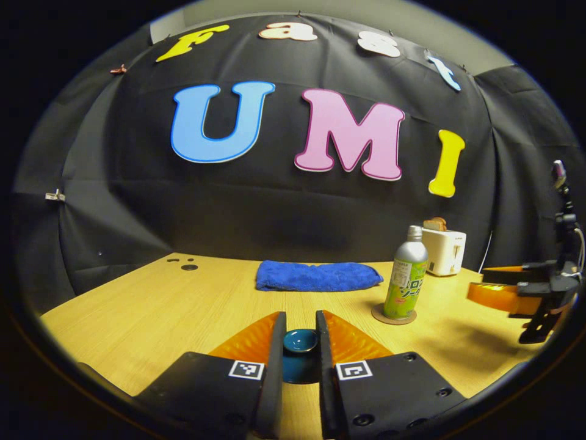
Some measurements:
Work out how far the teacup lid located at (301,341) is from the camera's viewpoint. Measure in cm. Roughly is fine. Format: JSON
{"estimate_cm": 10}
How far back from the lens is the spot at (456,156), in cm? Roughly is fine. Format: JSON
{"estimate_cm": 59}
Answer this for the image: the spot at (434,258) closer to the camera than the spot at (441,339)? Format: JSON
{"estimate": false}
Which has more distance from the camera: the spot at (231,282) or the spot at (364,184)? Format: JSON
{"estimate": "spot at (364,184)"}
